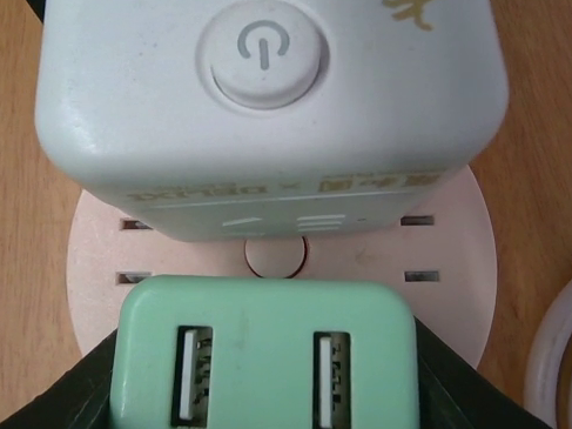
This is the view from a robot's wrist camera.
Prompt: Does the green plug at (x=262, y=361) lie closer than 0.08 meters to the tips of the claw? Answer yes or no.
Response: yes

